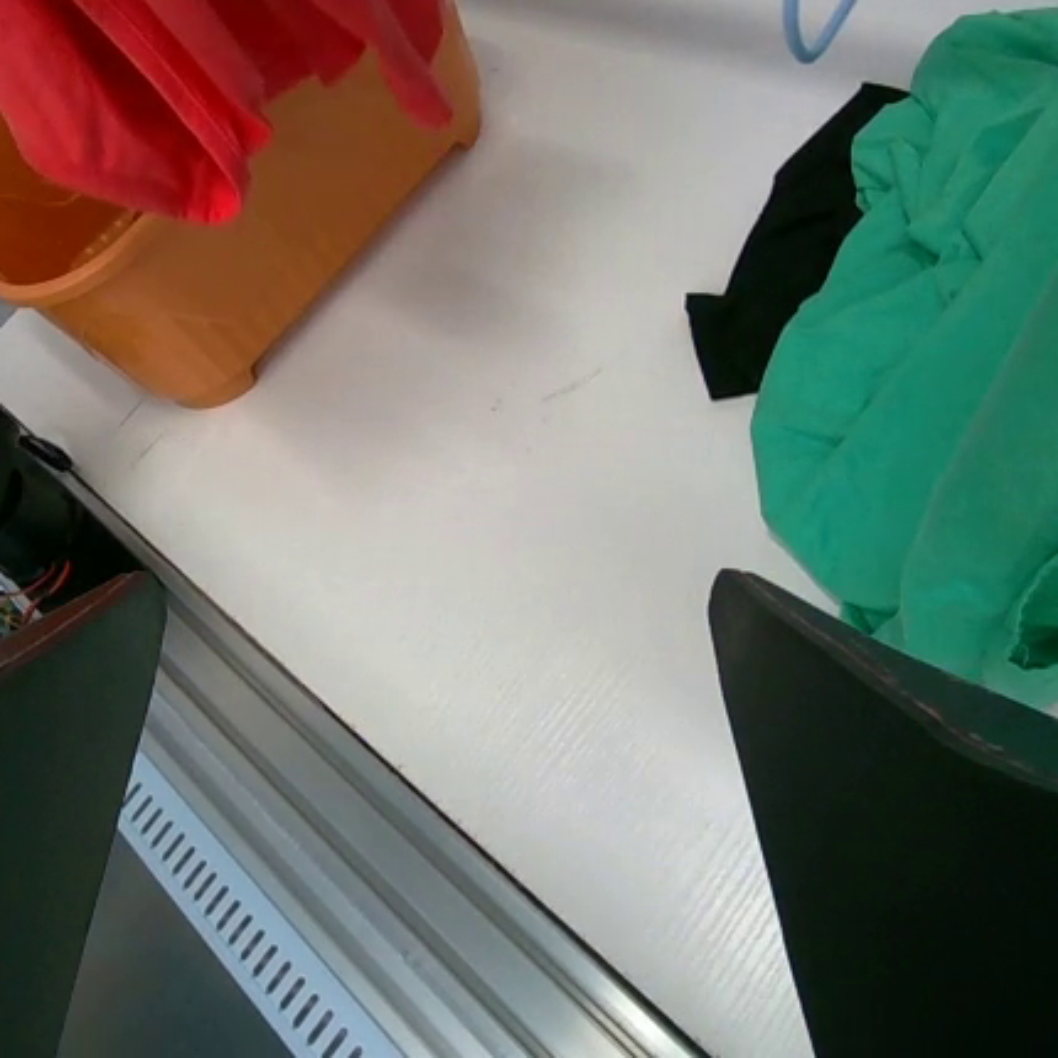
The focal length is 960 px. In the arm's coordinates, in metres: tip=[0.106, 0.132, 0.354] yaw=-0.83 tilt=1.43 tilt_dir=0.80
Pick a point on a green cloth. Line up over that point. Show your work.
Green cloth: pixel (987, 554)
Where the gripper would land: (712, 888)
Offset right in the picture ≈ 0.124 m
Offset up in the picture ≈ 0.090 m
Picture right, in the arm's axes = (cos(yaw), sin(yaw)) = (cos(-0.83), sin(-0.83)) = (0.675, -0.738)
Picture up, in the arm's axes = (-sin(yaw), cos(yaw)) = (0.738, 0.675)
Move = offset right × picture right + offset up × picture up = 0.124 × (0.675, -0.738) + 0.090 × (0.738, 0.675) = (0.150, -0.031) m
Target = tip + move = (0.106, 0.132) + (0.150, -0.031) = (0.256, 0.101) m
Length of the move = √(0.150² + (-0.031)²) = 0.153 m
Lined up before the move (within 0.02 m)? 0.153 ≥ 0.02, so no
